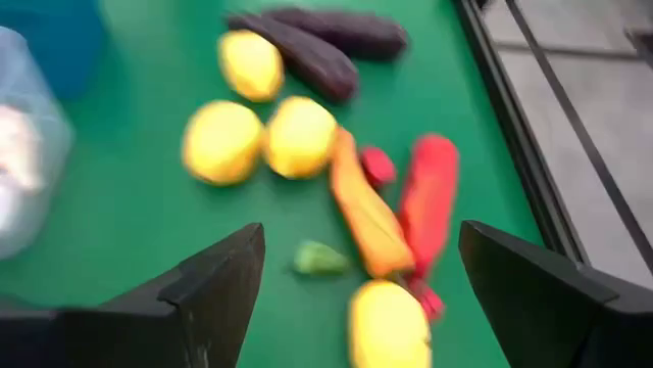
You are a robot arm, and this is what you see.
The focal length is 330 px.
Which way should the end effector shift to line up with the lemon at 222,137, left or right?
Left for the lemon at 222,137.
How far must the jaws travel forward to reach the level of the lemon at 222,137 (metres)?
0.143 m ahead.
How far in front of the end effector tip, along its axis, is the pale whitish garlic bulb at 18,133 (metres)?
0.138 m more.
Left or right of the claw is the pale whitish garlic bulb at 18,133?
The answer is left.
